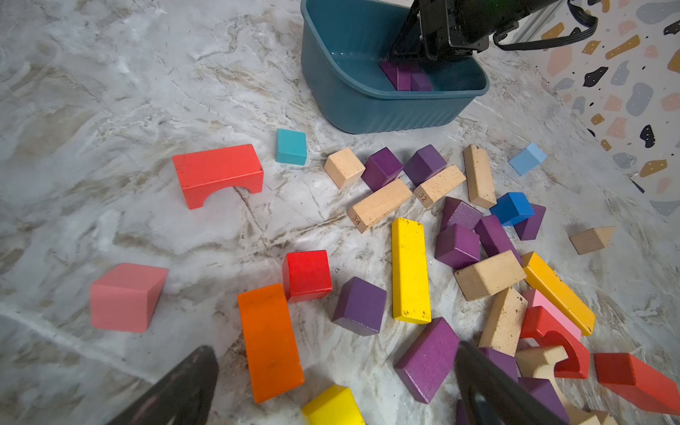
Along the viewing direction, how far away is the teal storage bin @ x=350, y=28? Measure in mm. Just the number.
320

The orange block @ x=275, y=366 is on the left or the right of the end effector?
left

Up or down in the image to point at the light blue block @ x=291, y=140?
up

lateral offset of the bright blue wooden cube @ x=513, y=210 from the gripper fingers? Measure in mm.
right by 207

How far must the arm move sideways so the gripper is aligned with the light blue block @ x=291, y=140? Measure in mm.
left by 44

On which side, left or right, of the fingers is the teal storage bin?
right

